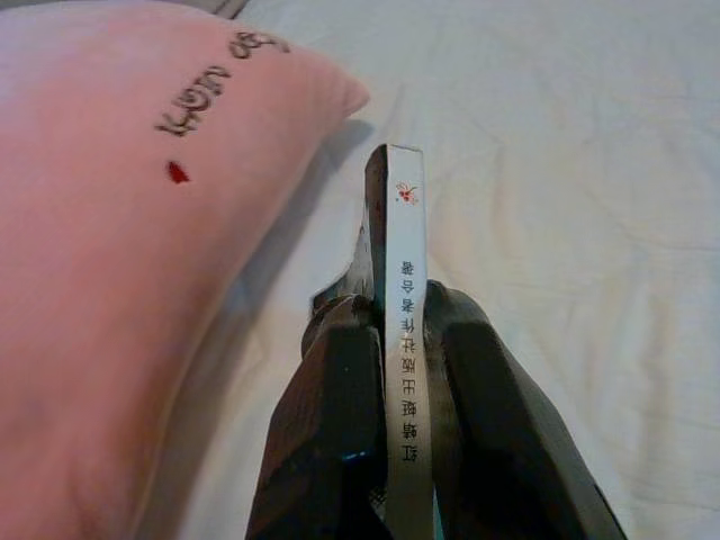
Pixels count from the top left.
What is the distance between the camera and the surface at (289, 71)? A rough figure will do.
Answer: 0.28 meters.
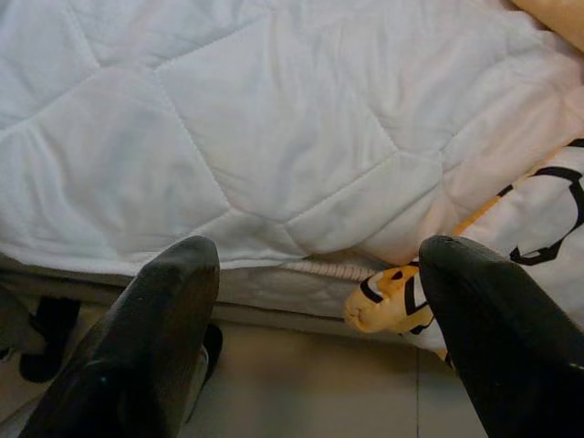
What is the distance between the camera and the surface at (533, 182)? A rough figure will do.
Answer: 0.22 meters.
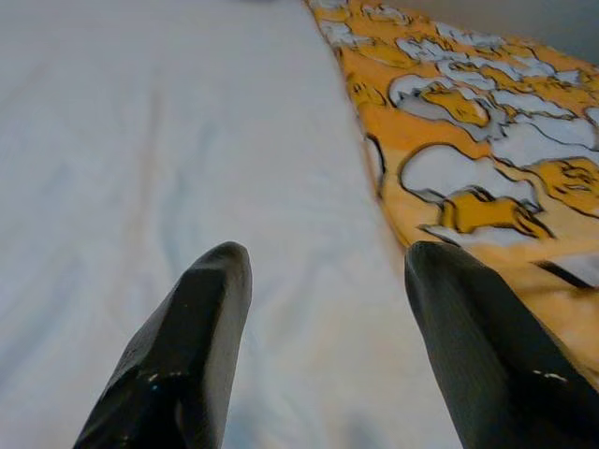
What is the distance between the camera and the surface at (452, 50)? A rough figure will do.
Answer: 0.79 meters.
